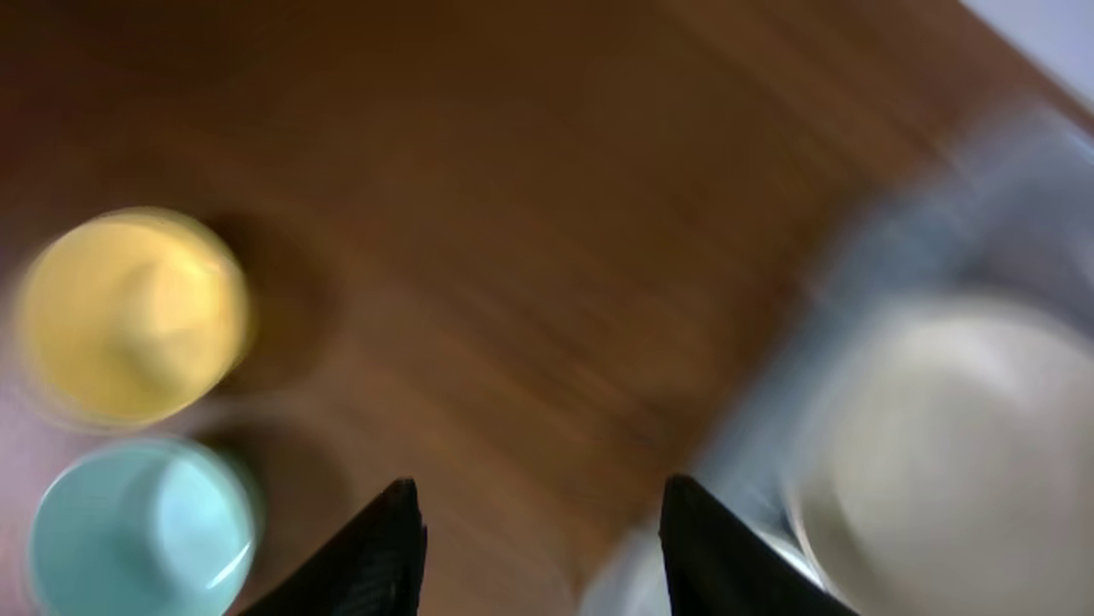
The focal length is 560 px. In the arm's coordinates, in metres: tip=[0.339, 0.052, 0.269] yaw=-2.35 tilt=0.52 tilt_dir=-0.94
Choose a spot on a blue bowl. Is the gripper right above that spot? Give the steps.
Blue bowl: pixel (142, 536)
Going straight down, the gripper lands at: (511, 384)
Error right in the picture ≈ -0.233 m
Error up in the picture ≈ -0.097 m
Picture right, in the arm's axes = (cos(yaw), sin(yaw)) = (cos(-2.35), sin(-2.35)) = (-0.703, -0.711)
Picture up, in the arm's axes = (-sin(yaw), cos(yaw)) = (0.711, -0.703)
Move = error right × picture right + error up × picture up = -0.233 × (-0.703, -0.711) + (-0.097) × (0.711, -0.703) = (0.095, 0.234) m
New position = tip + move = (0.339, 0.052) + (0.095, 0.234) = (0.434, 0.286) m
Length of the move = √(0.095² + 0.234²) = 0.253 m
Lined up (within 0.02 m)? 0.253 ≥ 0.02, so no
